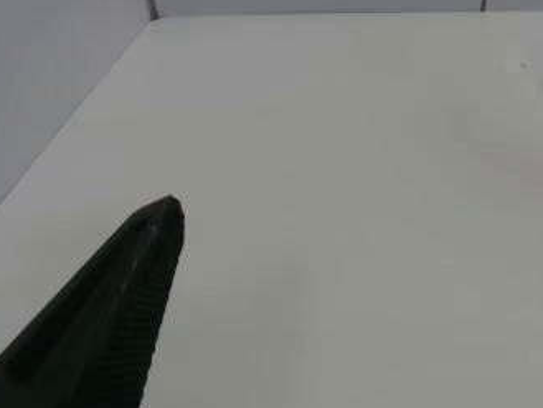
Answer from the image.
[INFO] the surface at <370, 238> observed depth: 33.4 centimetres
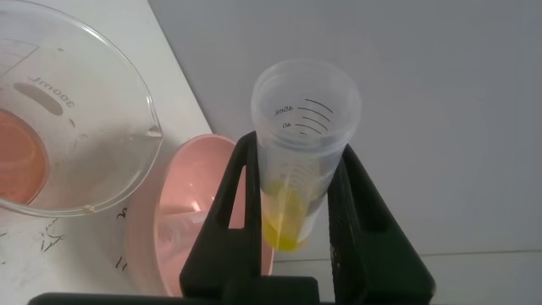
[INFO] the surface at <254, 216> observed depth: 8.6 centimetres
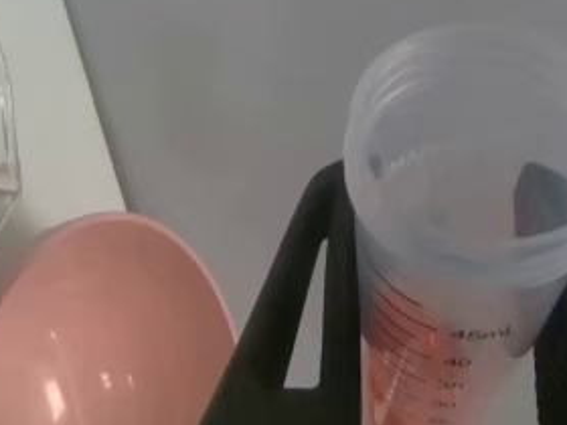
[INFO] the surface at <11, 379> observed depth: 24.8 centimetres
